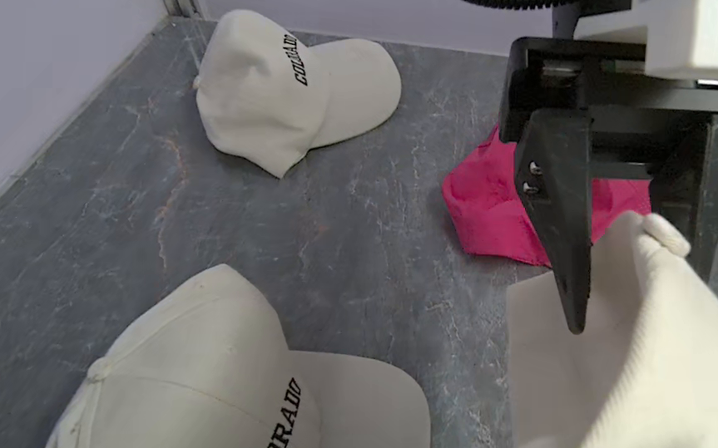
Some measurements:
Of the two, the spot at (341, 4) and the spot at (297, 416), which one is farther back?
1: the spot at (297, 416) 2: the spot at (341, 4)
2
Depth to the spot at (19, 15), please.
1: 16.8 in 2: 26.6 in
2
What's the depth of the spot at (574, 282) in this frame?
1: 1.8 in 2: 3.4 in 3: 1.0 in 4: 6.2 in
4
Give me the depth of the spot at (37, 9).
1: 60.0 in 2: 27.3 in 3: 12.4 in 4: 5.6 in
2
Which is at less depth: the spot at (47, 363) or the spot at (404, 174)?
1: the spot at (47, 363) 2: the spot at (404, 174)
1
